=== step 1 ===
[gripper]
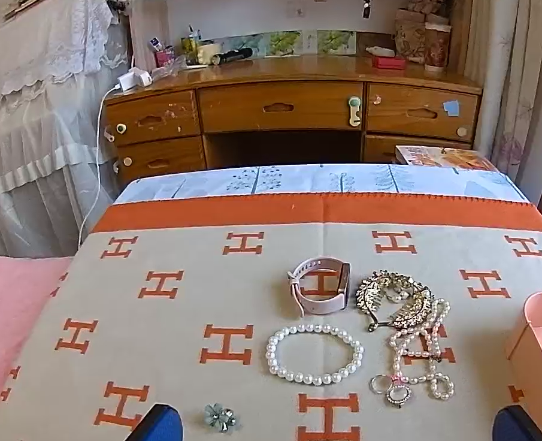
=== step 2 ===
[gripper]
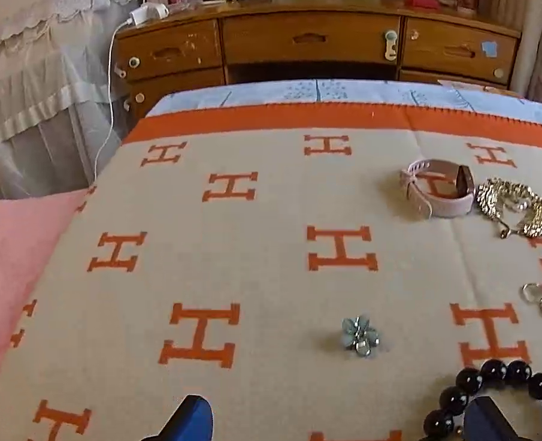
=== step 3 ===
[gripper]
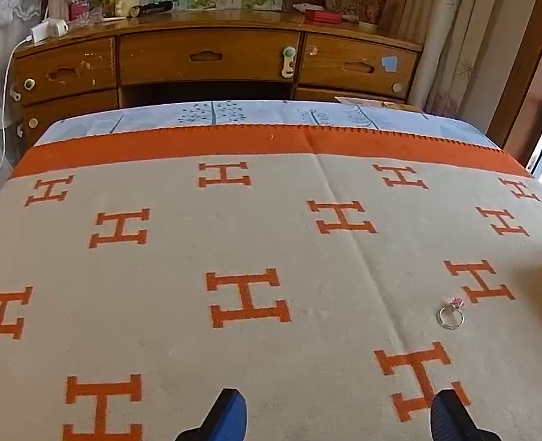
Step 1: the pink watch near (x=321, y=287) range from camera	35.6 cm.
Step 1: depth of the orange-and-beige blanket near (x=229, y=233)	45.4 cm.
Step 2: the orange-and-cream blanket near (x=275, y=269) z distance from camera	24.0 cm.
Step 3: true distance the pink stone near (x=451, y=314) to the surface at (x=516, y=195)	25.0 cm.
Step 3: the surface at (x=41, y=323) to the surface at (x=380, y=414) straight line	20.8 cm.
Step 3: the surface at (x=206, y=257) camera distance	24.6 cm.
